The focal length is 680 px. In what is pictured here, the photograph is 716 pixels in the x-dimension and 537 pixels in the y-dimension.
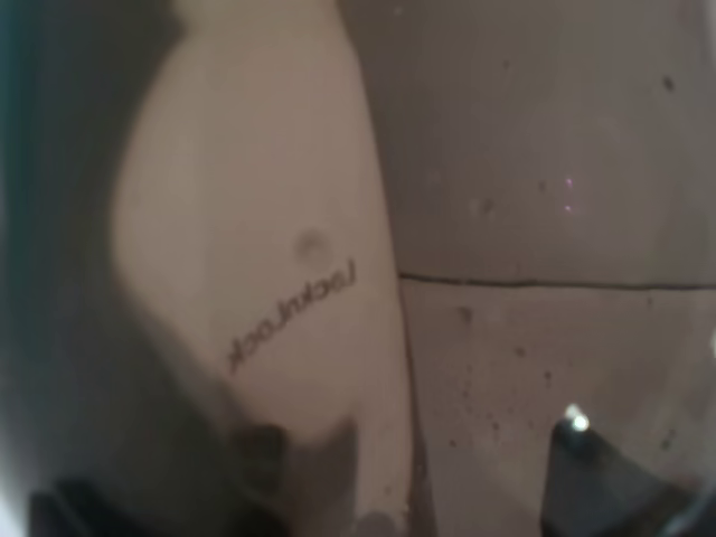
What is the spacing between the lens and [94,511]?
0.090 meters

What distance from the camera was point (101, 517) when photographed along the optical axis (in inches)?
3.56

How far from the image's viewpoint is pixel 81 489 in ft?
0.310
